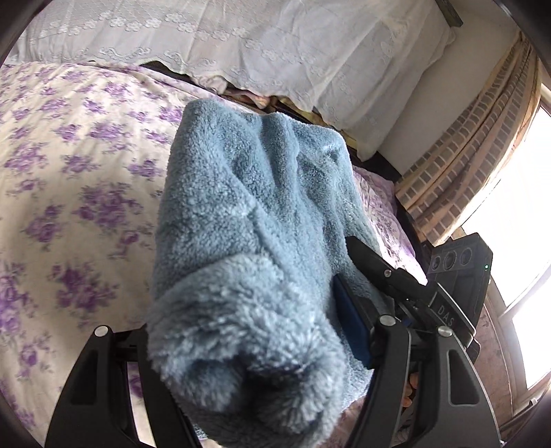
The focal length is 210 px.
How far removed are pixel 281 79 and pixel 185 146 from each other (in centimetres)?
64.5

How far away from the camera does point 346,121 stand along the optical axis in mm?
735

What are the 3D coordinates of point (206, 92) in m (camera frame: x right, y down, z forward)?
(-0.169, -0.335, 0.443)

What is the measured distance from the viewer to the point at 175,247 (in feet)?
0.233

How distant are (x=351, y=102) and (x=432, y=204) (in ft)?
1.621

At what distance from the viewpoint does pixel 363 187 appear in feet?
2.136

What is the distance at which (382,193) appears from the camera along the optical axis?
2.404 ft

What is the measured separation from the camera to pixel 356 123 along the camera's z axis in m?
0.782

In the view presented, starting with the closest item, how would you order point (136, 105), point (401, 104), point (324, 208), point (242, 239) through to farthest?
point (242, 239)
point (324, 208)
point (136, 105)
point (401, 104)

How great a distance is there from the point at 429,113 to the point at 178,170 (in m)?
1.133

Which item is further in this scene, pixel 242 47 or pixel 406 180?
pixel 406 180

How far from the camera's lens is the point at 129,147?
0.809 feet

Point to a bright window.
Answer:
(525, 195)

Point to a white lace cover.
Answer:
[275,45]

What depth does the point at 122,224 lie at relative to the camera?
0.576 ft

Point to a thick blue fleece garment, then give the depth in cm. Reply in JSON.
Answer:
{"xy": [248, 220], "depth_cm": 8.4}

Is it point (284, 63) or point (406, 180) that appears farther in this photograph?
point (406, 180)

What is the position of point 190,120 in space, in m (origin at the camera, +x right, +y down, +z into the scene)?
(-0.041, -0.052, 0.090)

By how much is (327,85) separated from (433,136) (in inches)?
22.05

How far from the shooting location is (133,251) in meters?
0.168
